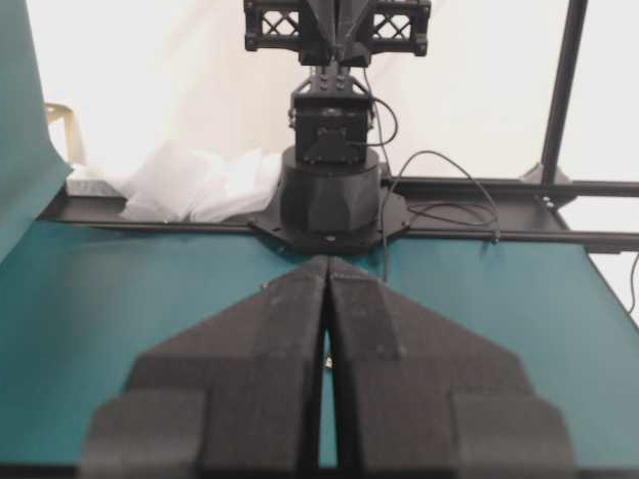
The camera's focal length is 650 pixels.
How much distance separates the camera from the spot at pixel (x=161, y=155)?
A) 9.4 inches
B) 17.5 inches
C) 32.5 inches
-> C
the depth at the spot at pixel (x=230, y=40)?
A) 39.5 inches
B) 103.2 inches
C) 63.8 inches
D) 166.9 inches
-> A
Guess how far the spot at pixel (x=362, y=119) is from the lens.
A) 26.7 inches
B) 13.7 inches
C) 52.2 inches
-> A
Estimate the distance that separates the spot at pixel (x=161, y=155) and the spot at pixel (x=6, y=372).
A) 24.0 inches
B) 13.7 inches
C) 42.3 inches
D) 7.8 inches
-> B
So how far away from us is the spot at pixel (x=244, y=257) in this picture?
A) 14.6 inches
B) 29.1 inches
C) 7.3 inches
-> B
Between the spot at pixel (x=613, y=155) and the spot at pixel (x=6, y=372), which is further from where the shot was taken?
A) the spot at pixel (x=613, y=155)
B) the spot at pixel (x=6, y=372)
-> A
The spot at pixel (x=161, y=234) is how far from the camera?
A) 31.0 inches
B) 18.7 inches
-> A
